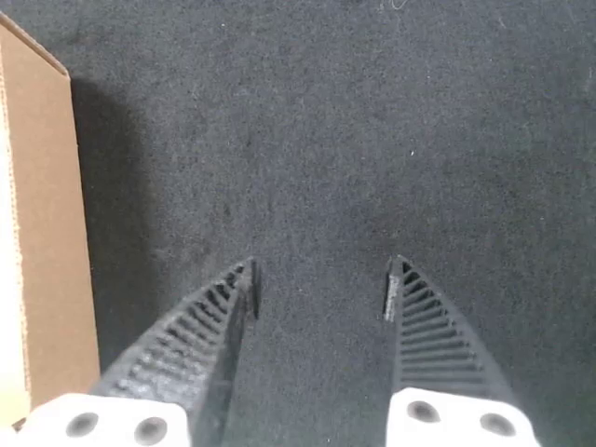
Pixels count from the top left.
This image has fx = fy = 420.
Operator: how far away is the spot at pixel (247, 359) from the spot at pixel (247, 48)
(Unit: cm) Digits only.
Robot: 14.4
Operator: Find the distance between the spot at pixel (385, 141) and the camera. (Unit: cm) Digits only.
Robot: 19.1
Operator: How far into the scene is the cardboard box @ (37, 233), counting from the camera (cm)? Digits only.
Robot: 15.4
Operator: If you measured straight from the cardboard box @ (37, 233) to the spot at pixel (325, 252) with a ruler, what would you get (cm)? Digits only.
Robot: 11.2
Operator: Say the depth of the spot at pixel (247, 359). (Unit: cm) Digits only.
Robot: 18.3
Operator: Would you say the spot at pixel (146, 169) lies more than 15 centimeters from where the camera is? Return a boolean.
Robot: true
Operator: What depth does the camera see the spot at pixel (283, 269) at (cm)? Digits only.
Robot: 18.7
